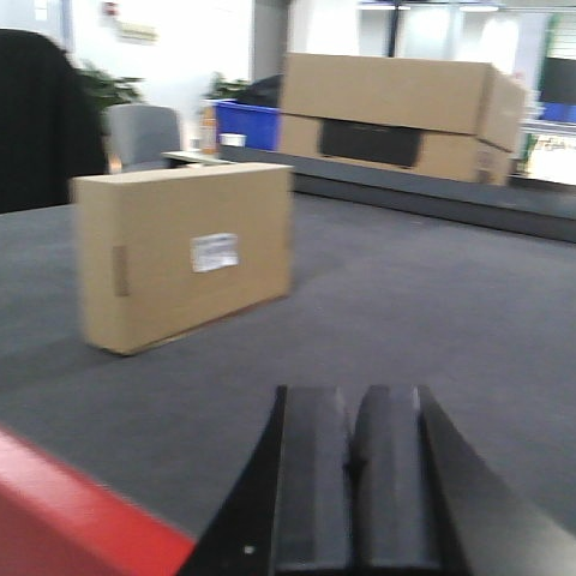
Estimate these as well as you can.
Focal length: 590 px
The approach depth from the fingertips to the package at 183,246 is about 0.406 meters.
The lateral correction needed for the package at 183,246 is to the left.
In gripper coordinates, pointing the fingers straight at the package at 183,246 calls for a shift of 0.148 meters to the left and 0.101 meters down.
